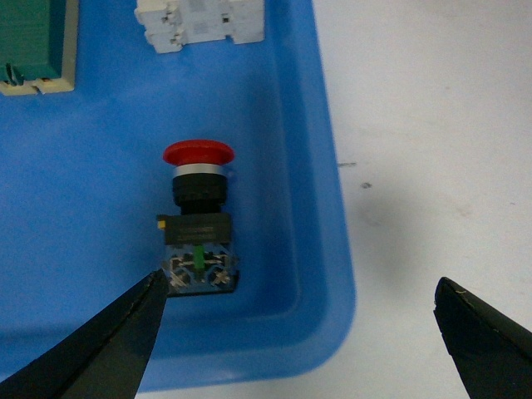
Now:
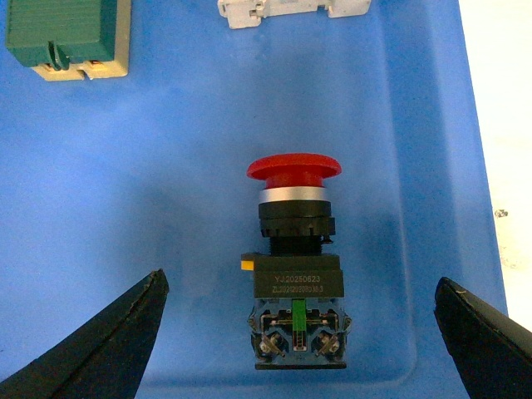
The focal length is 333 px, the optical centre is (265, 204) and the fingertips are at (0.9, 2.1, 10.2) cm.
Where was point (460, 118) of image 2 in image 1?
[317, 116]
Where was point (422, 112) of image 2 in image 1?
[297, 114]
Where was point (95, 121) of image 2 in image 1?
[47, 127]
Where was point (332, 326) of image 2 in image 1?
[223, 263]
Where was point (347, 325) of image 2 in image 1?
[235, 262]
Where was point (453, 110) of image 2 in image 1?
[312, 111]
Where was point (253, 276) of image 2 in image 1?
[164, 229]
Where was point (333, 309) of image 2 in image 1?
[224, 251]
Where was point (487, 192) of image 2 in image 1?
[335, 167]
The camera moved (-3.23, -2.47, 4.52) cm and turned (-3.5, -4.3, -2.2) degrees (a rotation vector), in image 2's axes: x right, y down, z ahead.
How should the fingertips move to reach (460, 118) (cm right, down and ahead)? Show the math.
Match in image 1: (317, 116)
Lens distortion: small
With the camera's turn undone = (317, 116) rotated by (3.5, 4.3, 2.2) degrees = (348, 95)
Parallax in x = 348 - 460 = -112 px
Pixels from centre = 348 - 265 = 83 px
Depth = (focal length * move right - pixels from centre * move ahead) / parallax = (333 * (-3.23) - 83 * 4.52) / (-112) = (-1075.59 - 375.16) / (-112) = -1450.75 / (-112) = 13.0 cm
Right of the camera = (x - centre x) * depth / focal length = (460 - 265) * 13.0 / 333 = 7.6 cm
Down from the camera = (y - centre y) * depth / focal length = (118 - 204) * 13.0 / 333 = -3.4 cm
From the fingertips = (right, down, depth) - fingertips = (7.6, -3.4, 13.0) - (0.9, 2.1, 10.2) = (6.7, -5.5, 2.8) cm
Would closing now pinch that exact spot? no
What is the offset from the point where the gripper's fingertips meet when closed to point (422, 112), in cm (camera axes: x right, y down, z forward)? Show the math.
Match in image 1: (297, 114)
Lens distortion: small
With the camera's turn undone = (297, 114) rotated by (3.5, 4.3, 2.2) degrees = (327, 93)
Parallax in x = 327 - 422 = -95 px
Pixels from centre = 327 - 265 = 62 px
Depth = (focal length * move right - pixels from centre * move ahead) / parallax = (333 * (-3.23) - 62 * 4.52) / (-95) = (-1075.59 - 280.24) / (-95) = -1355.83 / (-95) = 14.3 cm
Right of the camera = (x - centre x) * depth / focal length = (422 - 265) * 14.3 / 333 = 6.7 cm
Down from the camera = (y - centre y) * depth / focal length = (112 - 204) * 14.3 / 333 = -4.0 cm
From the fingertips = (right, down, depth) - fingertips = (6.7, -4.0, 14.3) - (0.9, 2.1, 10.2) = (5.8, -6.1, 4.1) cm
Would closing now pinch that exact spot? no
